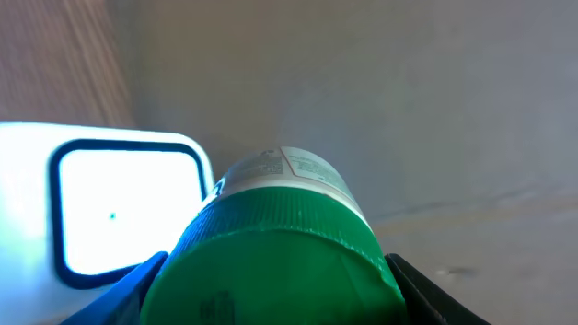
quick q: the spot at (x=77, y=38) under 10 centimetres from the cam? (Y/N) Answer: N.
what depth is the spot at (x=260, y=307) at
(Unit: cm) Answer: Approximately 6.9 centimetres.
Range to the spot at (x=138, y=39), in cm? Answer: Approximately 27.1 centimetres.
